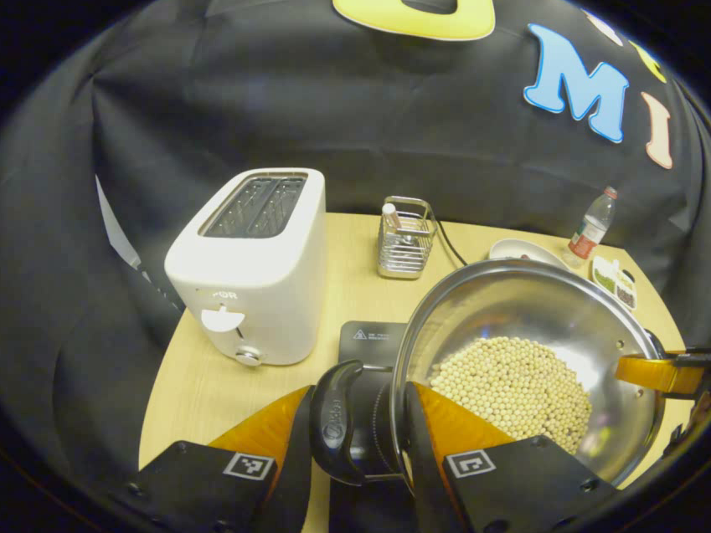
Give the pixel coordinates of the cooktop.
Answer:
(368,509)

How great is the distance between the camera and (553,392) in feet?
0.583

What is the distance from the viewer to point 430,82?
0.364m

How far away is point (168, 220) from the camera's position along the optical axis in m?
0.528

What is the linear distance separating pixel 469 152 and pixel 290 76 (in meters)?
0.387

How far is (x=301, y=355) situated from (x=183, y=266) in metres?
0.176

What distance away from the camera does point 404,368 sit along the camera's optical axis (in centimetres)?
13.9

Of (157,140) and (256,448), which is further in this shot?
(157,140)

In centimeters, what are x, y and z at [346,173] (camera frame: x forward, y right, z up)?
(50.9, -1.8, 21.2)

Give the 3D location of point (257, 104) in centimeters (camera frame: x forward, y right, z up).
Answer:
(37.5, -17.5, 33.3)

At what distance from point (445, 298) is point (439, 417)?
11.5 centimetres

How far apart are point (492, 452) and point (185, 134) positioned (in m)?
0.626

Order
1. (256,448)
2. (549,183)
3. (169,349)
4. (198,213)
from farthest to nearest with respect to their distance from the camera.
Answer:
(549,183), (169,349), (198,213), (256,448)

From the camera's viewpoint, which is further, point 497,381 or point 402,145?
point 402,145

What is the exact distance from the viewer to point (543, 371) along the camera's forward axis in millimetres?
199

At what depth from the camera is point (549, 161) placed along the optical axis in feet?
1.531

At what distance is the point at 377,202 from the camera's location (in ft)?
1.850

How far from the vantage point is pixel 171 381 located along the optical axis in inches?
10.01
